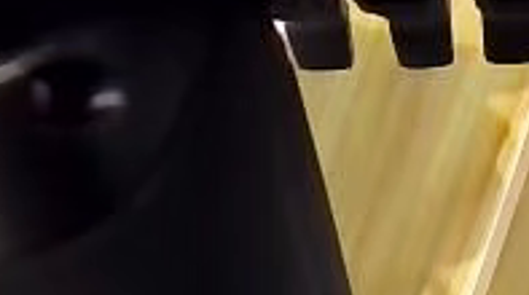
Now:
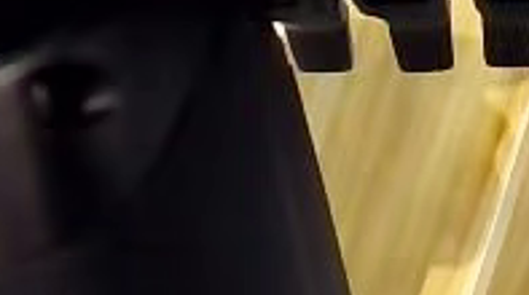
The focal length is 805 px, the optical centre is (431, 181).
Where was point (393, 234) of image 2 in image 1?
[398, 233]
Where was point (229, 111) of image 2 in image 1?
on the gripper
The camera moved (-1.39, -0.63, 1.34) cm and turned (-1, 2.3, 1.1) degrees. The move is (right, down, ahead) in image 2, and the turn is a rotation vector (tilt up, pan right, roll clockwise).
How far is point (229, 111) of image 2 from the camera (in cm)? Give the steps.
Same point in image 1: it moves with the camera, so can't triangulate
Estimated depth: about 6.1 cm
